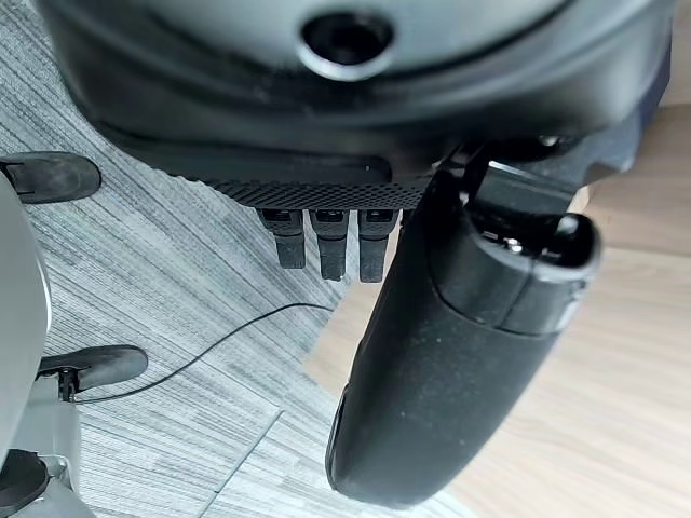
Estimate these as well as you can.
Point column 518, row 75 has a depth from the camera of 4.0 centimetres.
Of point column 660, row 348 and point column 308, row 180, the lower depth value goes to point column 308, row 180.
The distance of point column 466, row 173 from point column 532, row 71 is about 1.7 centimetres.
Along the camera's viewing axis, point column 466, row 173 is 5.4 centimetres out.
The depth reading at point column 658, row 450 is 32.4 centimetres.
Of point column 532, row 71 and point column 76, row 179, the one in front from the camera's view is point column 532, row 71.
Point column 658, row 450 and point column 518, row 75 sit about 44.8 centimetres from each other.
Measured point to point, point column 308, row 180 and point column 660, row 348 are 46.4 centimetres apart.
